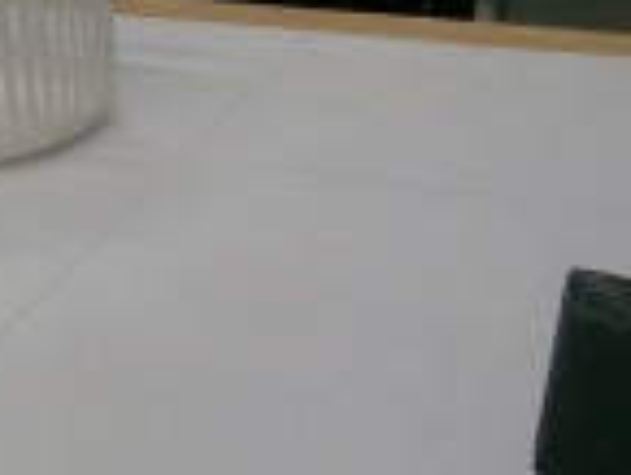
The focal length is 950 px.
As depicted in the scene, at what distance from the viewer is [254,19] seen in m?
0.538

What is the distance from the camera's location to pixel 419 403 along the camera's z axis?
23.7cm

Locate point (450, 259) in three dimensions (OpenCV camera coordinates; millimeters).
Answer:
(39, 7, 297)

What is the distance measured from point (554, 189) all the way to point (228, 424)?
0.531 feet

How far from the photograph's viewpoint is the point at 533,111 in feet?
1.312

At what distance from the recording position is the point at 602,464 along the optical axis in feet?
0.324

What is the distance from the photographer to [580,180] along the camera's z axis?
0.344 meters

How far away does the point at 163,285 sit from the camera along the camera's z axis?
0.278 meters

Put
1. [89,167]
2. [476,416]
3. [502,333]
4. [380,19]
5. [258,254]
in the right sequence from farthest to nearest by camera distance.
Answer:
[380,19] > [89,167] > [258,254] > [502,333] > [476,416]

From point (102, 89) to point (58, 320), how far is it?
5.29 inches

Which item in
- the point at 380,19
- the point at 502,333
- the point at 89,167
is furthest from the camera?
the point at 380,19

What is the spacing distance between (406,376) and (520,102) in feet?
0.629

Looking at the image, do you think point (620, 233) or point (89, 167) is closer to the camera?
point (620, 233)

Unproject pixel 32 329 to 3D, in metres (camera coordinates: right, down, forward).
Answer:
(-0.079, 0.026, 0.256)

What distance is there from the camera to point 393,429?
9.00 inches

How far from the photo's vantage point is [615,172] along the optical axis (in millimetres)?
352

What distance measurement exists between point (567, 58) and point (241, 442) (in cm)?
29.1

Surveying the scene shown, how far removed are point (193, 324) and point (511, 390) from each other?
3.29 inches

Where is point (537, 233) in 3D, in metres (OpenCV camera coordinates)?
(0.066, -0.001, 0.313)

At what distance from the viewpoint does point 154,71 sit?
43.3 cm

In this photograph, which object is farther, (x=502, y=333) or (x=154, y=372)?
(x=502, y=333)

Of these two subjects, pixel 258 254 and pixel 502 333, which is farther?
pixel 258 254

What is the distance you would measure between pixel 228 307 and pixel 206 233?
0.145ft
